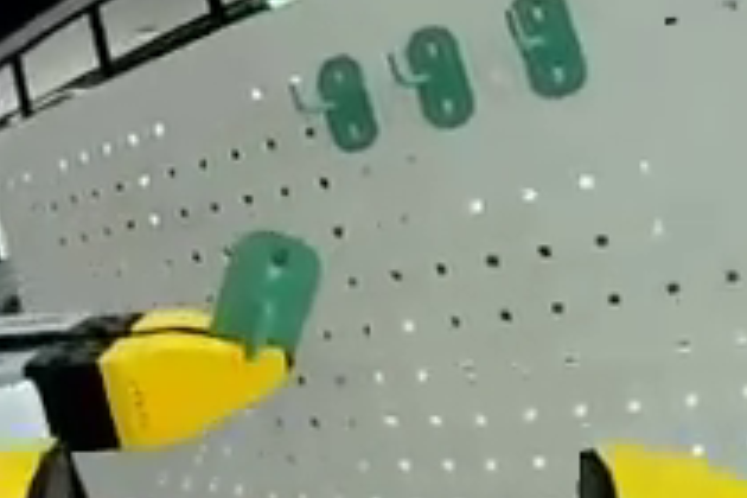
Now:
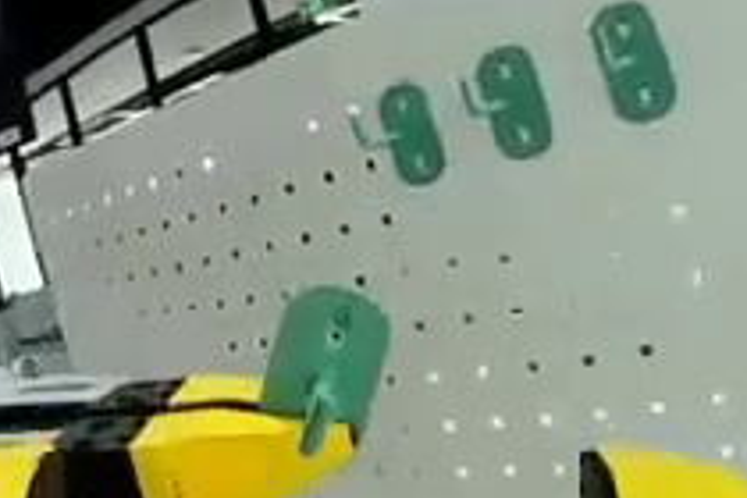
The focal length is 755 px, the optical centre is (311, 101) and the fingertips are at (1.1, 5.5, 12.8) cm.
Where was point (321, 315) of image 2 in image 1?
[261, 254]
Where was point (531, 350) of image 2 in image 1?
[454, 306]
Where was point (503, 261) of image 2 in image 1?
[430, 222]
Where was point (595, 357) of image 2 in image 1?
[512, 313]
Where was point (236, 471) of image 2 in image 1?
[189, 385]
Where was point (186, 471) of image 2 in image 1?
[146, 381]
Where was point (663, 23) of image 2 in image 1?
[576, 7]
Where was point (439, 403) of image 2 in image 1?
[371, 355]
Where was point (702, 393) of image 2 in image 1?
[610, 349]
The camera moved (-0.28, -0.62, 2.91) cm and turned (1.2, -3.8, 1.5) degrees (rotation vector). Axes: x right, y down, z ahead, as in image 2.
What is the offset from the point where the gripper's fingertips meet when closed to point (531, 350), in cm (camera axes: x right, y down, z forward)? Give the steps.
Same point in image 1: (454, 306)
Lens distortion: too large to triangulate
Depth by eye: about 29.8 cm
Right of the camera: about 9.3 cm
Down from the camera: about 10.6 cm
From the fingertips = (right, down, depth) - fingertips = (9.3, 10.6, 29.8) - (1.1, 5.5, 12.8) = (8.2, 5.1, 17.0) cm
If I closed now, would that point be between the fingertips? no
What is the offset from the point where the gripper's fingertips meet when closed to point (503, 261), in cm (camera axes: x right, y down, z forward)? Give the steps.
Same point in image 1: (430, 222)
Lens distortion: too large to triangulate
Depth by eye: about 30.4 cm
Right of the camera: about 8.0 cm
Down from the camera: about 6.7 cm
From the fingertips = (right, down, depth) - fingertips = (8.0, 6.7, 30.4) - (1.1, 5.5, 12.8) = (6.9, 1.2, 17.6) cm
If I closed now, would that point be between the fingertips? no
